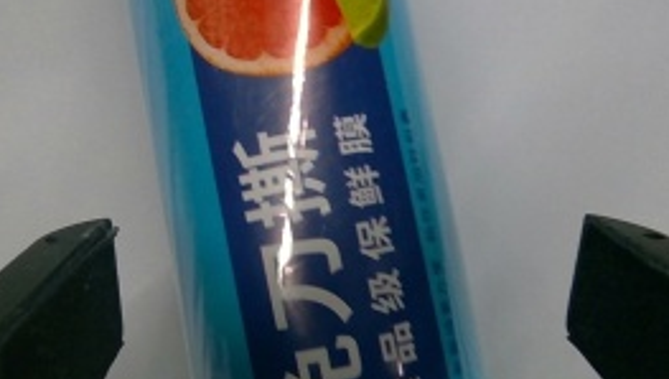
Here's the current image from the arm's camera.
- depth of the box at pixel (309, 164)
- 9.5 centimeters.
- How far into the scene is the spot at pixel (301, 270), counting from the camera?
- 9.3 centimeters.
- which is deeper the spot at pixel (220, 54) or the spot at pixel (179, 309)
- The spot at pixel (179, 309).
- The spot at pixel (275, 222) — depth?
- 9.4 centimeters.
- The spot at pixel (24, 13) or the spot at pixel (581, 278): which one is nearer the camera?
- The spot at pixel (581, 278).
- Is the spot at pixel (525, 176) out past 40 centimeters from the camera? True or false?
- False.
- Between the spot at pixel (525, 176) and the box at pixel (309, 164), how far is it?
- 9.1 centimeters.
